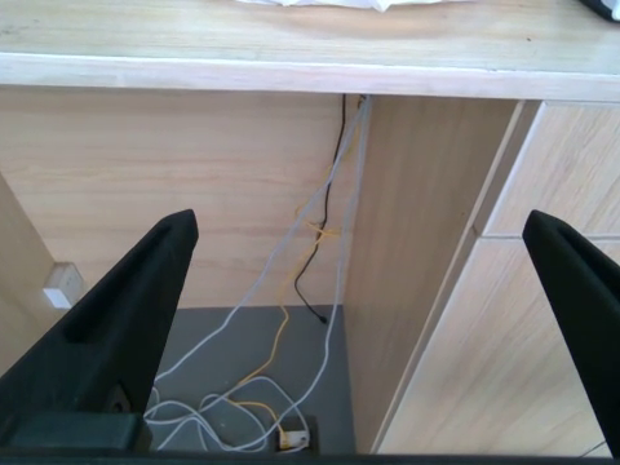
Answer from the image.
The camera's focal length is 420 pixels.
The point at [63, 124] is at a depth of 83.0 cm.
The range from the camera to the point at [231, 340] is 117.2 cm.
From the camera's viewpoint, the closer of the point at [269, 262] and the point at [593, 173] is the point at [593, 173].
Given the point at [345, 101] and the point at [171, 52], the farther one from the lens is the point at [345, 101].
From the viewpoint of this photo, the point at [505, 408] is 60.8 cm away.
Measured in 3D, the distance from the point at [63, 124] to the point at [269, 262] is 53.2 cm.
